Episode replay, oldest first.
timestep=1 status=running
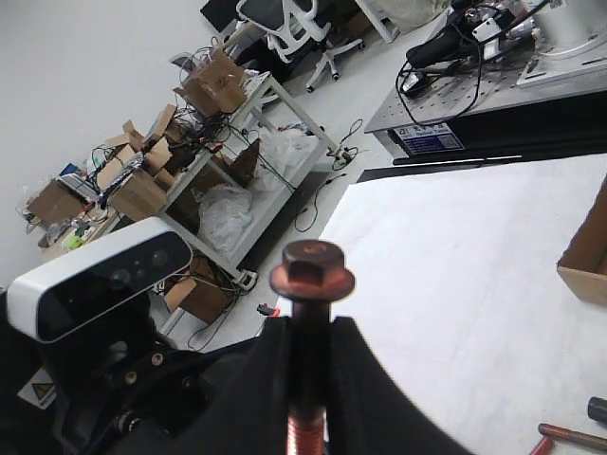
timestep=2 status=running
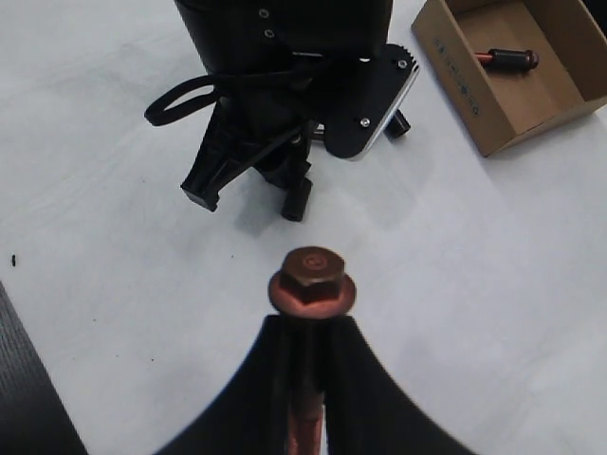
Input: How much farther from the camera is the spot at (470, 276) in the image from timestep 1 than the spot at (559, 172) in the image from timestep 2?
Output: 0.11 m
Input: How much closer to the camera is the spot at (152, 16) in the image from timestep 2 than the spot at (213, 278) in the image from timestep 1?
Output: 2.11 m
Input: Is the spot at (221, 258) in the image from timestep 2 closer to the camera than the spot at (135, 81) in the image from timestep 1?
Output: yes
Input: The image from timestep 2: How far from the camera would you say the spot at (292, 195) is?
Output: about 0.37 m
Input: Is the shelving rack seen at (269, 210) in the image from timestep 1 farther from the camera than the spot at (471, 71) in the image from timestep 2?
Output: yes
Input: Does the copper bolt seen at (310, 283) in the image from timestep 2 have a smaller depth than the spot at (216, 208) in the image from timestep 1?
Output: yes
